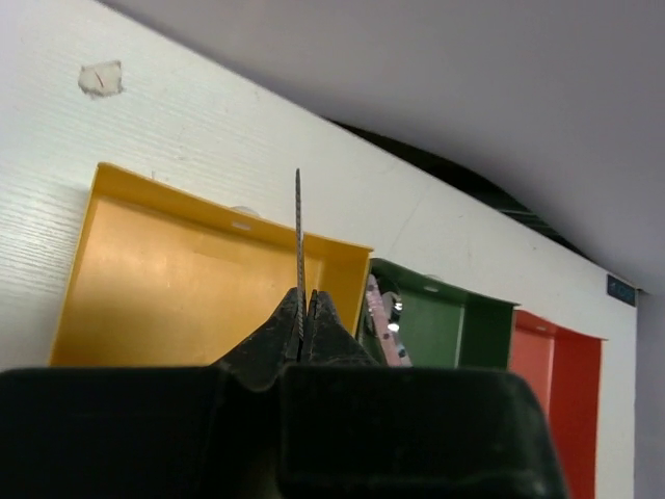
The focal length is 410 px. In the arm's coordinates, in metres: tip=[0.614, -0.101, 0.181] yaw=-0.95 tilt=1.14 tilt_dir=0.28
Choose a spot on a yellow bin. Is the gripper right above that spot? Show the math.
Yellow bin: pixel (179, 274)
Where the gripper would land: (182, 305)
Offset right in the image ≈ -0.003 m
Offset up in the image ≈ 0.021 m
Image right, in the arm's axes = (cos(yaw), sin(yaw)) = (cos(-0.95), sin(-0.95)) = (0.582, -0.813)
Image up, in the arm's axes = (-sin(yaw), cos(yaw)) = (0.813, 0.582)
Move = offset right · image right + offset up · image up = -0.003 · (0.582, -0.813) + 0.021 · (0.813, 0.582) = (0.015, 0.015) m
New position = tip + move = (0.614, -0.101) + (0.015, 0.015) = (0.629, -0.086) m
Distance to move = √(0.015² + 0.015²) = 0.021 m
Lined up (within 0.02 m)? 0.021 ≥ 0.02, so no
